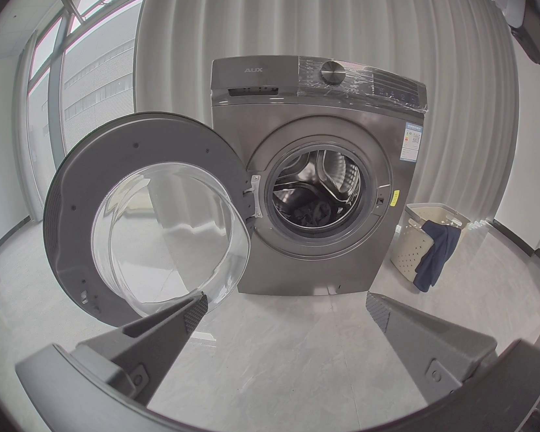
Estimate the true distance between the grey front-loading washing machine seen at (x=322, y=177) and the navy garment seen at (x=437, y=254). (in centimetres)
The distance is about 62.0cm.
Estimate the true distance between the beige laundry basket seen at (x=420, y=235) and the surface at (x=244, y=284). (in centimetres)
The distance is about 82.2cm.
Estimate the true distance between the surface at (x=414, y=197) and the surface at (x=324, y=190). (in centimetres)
The distance is about 82.8cm.
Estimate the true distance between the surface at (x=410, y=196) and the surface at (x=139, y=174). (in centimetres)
The distance is about 144.7cm.
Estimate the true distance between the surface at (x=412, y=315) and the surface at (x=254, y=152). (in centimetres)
The distance is about 44.0cm.
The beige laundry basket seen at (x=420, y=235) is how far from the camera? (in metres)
0.607m, roughly.
